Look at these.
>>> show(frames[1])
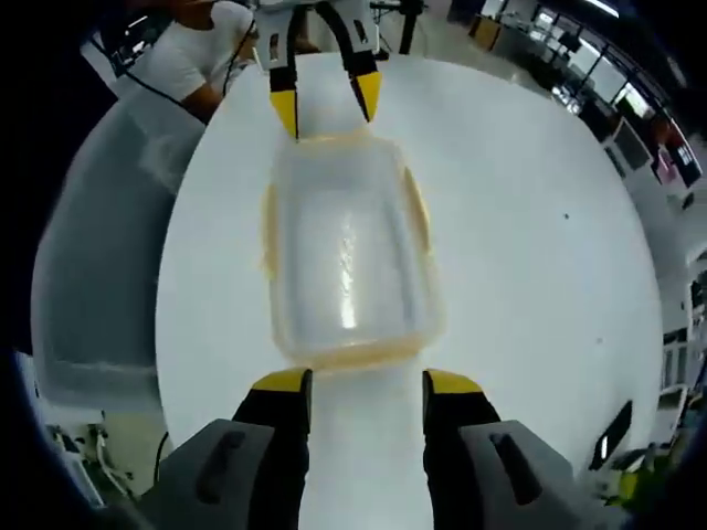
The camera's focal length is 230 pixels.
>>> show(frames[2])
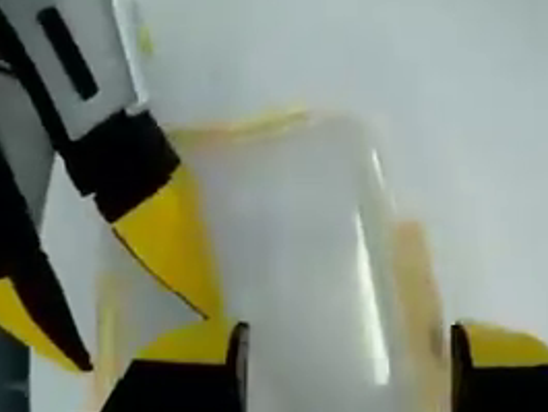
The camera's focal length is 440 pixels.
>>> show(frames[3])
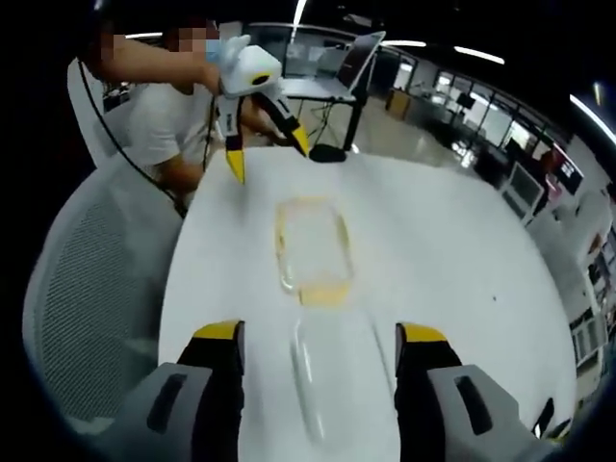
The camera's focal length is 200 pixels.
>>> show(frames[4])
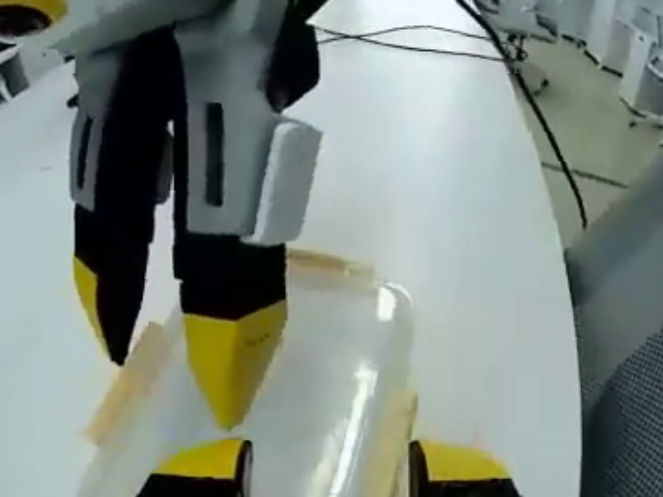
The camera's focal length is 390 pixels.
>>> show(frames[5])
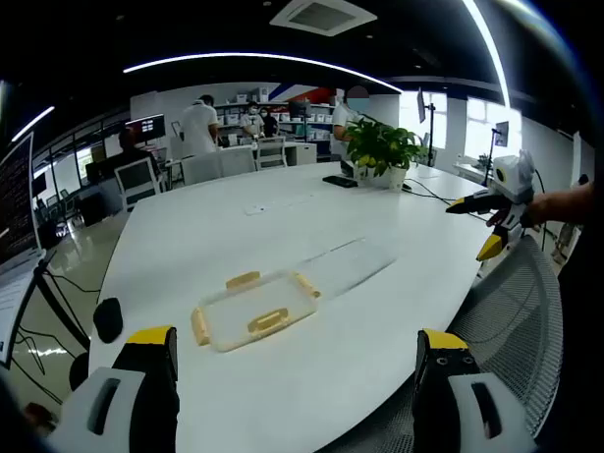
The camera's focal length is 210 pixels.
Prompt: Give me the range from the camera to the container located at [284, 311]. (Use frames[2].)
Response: About 21.2cm

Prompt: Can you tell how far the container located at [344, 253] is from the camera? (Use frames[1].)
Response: About 22.3cm

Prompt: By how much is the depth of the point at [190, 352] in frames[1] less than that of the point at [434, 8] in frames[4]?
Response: 85.5cm

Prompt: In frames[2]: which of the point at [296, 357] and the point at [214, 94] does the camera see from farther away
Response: The point at [214, 94]

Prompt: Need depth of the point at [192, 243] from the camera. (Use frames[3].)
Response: About 27.9cm

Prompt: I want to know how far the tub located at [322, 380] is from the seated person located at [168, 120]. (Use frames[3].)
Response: About 74.0cm

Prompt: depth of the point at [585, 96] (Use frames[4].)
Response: About 265.8cm

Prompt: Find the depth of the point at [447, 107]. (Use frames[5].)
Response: About 379.9cm

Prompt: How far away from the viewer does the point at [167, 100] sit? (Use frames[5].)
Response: About 409.2cm

